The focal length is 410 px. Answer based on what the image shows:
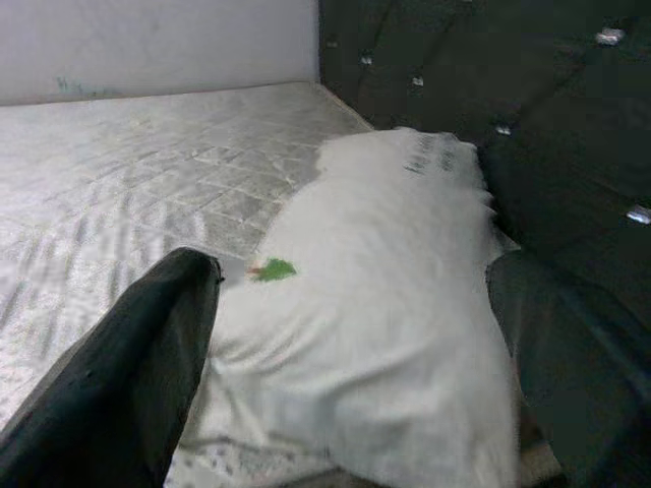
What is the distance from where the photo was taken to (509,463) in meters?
0.360

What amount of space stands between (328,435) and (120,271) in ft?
1.429

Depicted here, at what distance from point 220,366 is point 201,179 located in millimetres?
563

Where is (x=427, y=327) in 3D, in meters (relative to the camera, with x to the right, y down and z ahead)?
(0.095, 0.079, 0.381)

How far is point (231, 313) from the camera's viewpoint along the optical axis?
0.426m

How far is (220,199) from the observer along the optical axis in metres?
0.833

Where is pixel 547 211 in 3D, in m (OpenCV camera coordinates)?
(0.345, -0.047, 0.636)

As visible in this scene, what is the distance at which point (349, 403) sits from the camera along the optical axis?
1.224 feet

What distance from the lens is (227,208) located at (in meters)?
0.805

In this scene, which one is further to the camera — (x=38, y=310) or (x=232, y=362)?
(x=38, y=310)

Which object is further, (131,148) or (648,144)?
(131,148)

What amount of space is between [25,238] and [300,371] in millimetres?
612

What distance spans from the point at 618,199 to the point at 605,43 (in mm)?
194

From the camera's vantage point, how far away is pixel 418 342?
1.227 feet

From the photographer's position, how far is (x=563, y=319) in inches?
2.94

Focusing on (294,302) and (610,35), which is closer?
(294,302)

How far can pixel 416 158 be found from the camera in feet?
2.021

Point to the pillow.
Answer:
(387, 306)
